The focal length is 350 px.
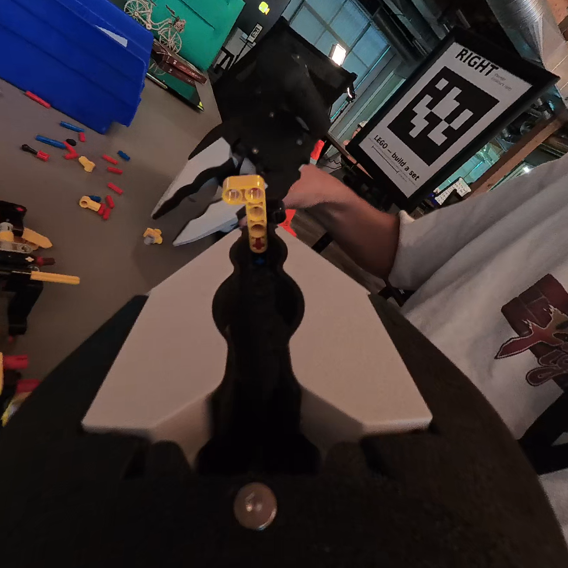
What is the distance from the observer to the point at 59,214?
262mm

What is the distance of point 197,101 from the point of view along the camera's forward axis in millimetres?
808

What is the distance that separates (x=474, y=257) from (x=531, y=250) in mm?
57

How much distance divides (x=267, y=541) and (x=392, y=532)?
0.02 m

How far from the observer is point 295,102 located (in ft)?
0.87

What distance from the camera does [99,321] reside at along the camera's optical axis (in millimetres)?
224

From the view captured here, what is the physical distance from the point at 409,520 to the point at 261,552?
0.02 m

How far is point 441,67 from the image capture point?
2.296ft

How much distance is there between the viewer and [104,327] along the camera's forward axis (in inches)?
3.25

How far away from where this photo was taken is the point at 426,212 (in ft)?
8.22

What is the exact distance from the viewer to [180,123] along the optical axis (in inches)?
24.47

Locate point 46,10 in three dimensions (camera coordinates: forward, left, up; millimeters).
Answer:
(299, 225, 259)

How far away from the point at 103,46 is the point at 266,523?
42.8 centimetres

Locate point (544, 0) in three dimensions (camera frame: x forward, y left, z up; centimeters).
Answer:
(321.6, -237.2, 263.0)

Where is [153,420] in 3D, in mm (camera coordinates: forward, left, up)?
(65, 24, -25)

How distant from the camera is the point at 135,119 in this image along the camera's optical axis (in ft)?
1.61
